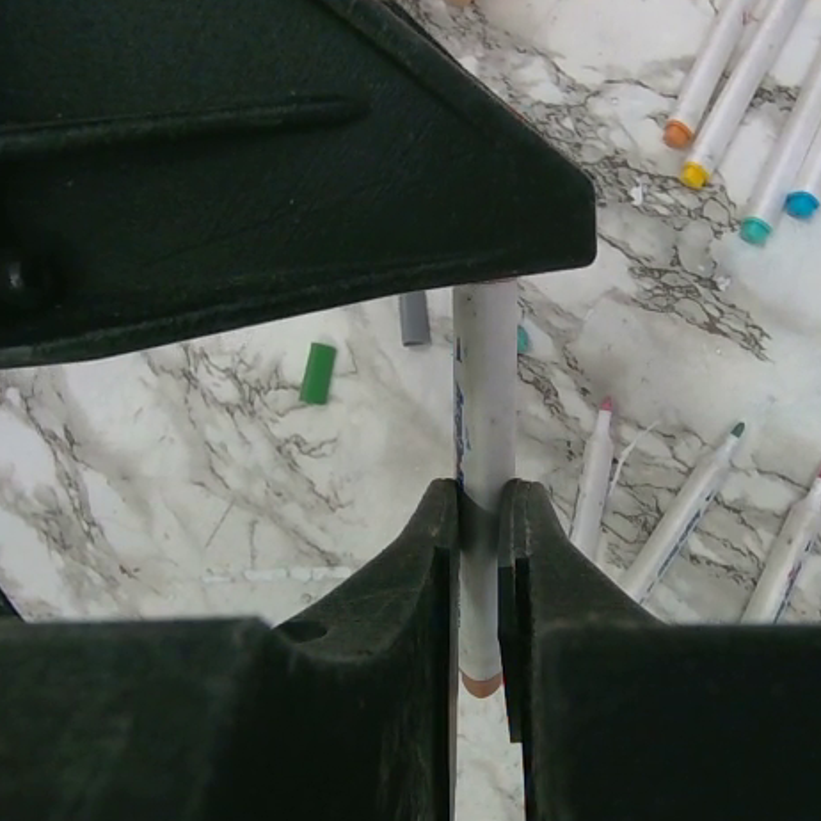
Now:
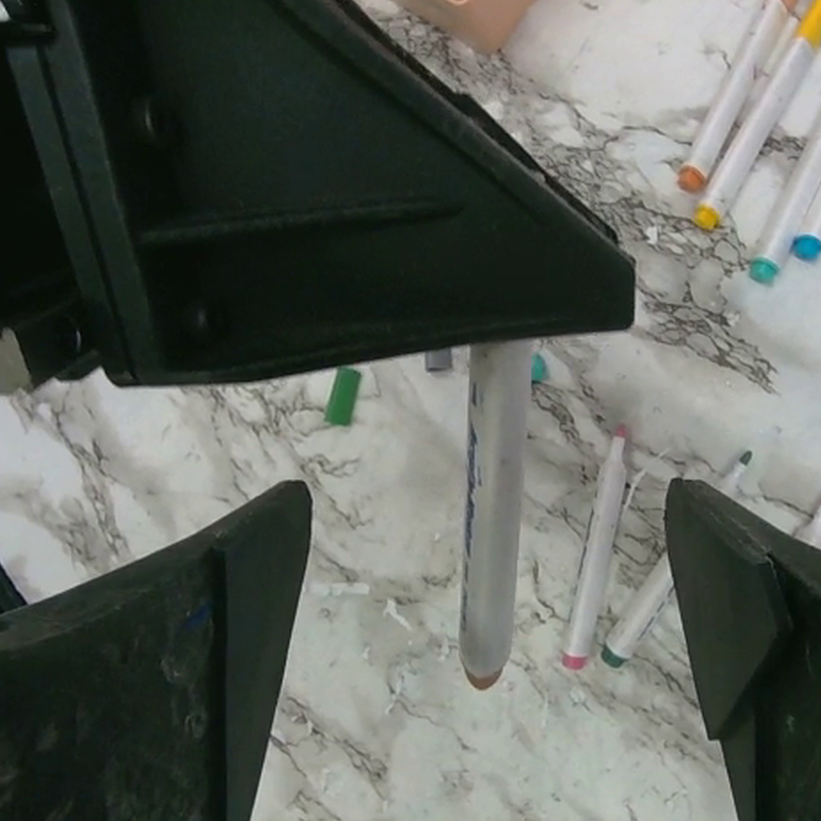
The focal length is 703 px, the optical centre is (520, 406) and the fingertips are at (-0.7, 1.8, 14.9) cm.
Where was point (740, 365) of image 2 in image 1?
[731, 331]
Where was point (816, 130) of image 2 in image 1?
[810, 78]
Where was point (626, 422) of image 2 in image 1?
[612, 394]
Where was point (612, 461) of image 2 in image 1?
[598, 435]
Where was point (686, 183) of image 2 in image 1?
[672, 139]
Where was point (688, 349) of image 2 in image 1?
[677, 316]
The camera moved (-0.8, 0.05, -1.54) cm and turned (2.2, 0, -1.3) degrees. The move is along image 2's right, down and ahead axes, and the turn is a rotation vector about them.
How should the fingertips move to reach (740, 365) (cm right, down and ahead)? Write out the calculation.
Same point in image 1: (731, 331)
Lens distortion: small
Without the rotation = (731, 331) rotated by (-2.2, 0, 1.3) degrees = (732, 363)
Shift in x = 732 - 740 = -8 px, too small to triangulate
Estimated depth ≈ 31.2 cm
Right of the camera = (x - centre x) · depth / focal length = (740 - 520) · 31.2 / 703 = 9.8 cm
Down from the camera = (y - centre y) · depth / focal length = (365 - 406) · 31.2 / 703 = -1.8 cm
Offset = (right, down, depth) - fingertips = (9.8, -1.8, 31.2) - (-0.7, 1.8, 14.9) = (10.5, -3.6, 16.3) cm
Between the fingers? no
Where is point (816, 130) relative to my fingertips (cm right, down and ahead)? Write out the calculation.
Same point in image 1: (810, 78)
Lens distortion: small
Without the rotation = (810, 78) rotated by (-2.2, 0, 1.3) degrees = (812, 117)
Shift in y = 117 - 130 = -13 px
Pixels from centre = 117 - 406 = -289 px
Depth = (focal length · move down - pixels from centre · move ahead) / shift = (703 · 0.05 - (-289) · (-1.54)) / (-13) = (35.15 - 445.06) / (-13) = -409.91 / (-13) = 31.5 cm
Right of the camera ≈ 13.4 cm
Down from the camera ≈ -12.5 cm
Offset = (right, down, depth) - fingertips = (13.4, -12.5, 31.5) - (-0.7, 1.8, 14.9) = (14.1, -14.3, 16.6) cm
Between the fingers? no
